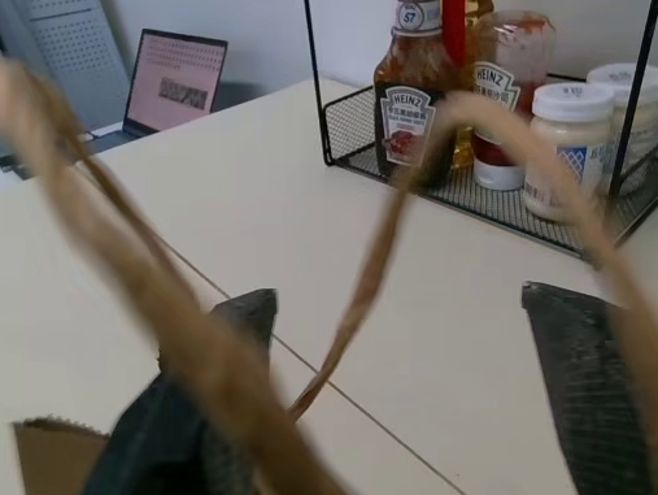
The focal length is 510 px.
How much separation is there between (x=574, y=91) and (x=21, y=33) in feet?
4.07

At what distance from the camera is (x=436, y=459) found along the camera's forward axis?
0.830 ft

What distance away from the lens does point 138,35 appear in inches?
48.33

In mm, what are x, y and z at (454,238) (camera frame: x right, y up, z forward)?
(103, 7, 413)

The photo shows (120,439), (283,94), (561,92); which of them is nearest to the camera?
(120,439)

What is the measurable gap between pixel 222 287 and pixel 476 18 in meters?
0.30

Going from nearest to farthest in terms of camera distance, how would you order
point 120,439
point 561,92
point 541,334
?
point 120,439 → point 541,334 → point 561,92

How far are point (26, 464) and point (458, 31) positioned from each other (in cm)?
40.9

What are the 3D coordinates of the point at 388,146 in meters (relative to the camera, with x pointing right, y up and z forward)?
(0.055, 0.092, 0.465)

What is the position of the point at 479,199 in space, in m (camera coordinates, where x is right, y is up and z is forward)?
(0.135, 0.043, 0.454)

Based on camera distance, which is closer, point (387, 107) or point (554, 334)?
point (554, 334)

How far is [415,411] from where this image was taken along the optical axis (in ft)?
0.91

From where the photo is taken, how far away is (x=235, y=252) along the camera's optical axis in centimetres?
42.8

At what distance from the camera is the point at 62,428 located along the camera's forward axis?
0.413 ft

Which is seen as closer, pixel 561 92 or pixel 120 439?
pixel 120 439

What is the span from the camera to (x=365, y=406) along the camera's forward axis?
28.5 cm

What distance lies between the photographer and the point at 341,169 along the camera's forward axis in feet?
1.76

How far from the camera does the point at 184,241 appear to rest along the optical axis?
0.45 m

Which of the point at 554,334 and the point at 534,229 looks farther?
the point at 534,229

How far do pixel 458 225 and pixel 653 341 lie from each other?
36.4 cm

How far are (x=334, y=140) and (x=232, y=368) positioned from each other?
20.99 inches

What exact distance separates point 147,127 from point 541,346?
109.0 centimetres

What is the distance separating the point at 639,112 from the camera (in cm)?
35.3
